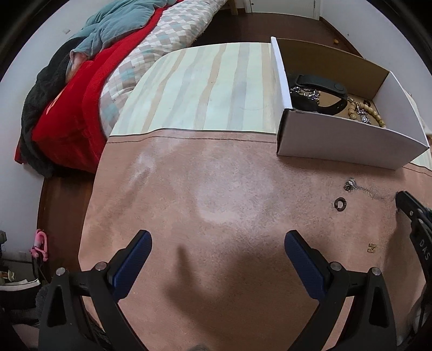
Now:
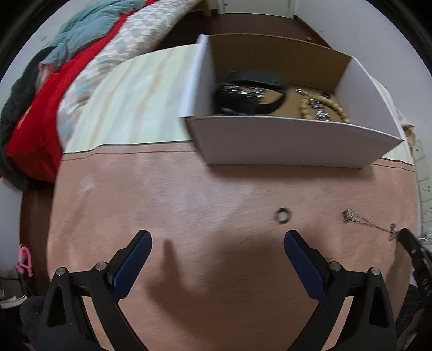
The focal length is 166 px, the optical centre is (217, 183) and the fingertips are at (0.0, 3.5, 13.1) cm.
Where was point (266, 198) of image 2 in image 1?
[327, 188]
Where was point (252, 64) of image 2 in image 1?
[309, 69]
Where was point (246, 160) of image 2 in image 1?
[312, 154]
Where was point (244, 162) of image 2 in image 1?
[310, 155]
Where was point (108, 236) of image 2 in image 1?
[167, 221]
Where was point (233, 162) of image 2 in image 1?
[301, 154]
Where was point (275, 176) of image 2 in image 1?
[333, 170]
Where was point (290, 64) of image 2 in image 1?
[340, 73]
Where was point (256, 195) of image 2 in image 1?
[319, 185]
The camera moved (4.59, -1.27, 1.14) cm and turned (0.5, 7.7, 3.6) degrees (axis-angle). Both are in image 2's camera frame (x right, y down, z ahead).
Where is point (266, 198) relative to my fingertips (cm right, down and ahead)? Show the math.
Match in image 1: (327, 188)
Lens distortion: too large to triangulate
Depth ≈ 13.6 cm
Right of the camera = (x − centre x) × depth / focal length = (266 − 217) × 13.6 / 166 = 4.0 cm
Down from the camera = (y − centre y) × depth / focal length = (198 − 183) × 13.6 / 166 = 1.2 cm
Offset = (right, down, depth) − fingertips = (4.0, 1.2, 13.6) − (0.0, 3.5, 13.1) = (4.0, -2.3, 0.5) cm
Between the fingers? no
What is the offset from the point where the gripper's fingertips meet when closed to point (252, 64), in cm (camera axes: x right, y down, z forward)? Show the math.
Match in image 1: (309, 69)
Lens distortion: too large to triangulate
Depth ≈ 14.9 cm
Right of the camera ≈ 4.0 cm
Down from the camera ≈ -13.4 cm
Offset = (right, down, depth) − fingertips = (4.0, -13.4, 14.9) − (0.0, 3.5, 13.1) = (4.0, -16.9, 1.8) cm
Between the fingers? no
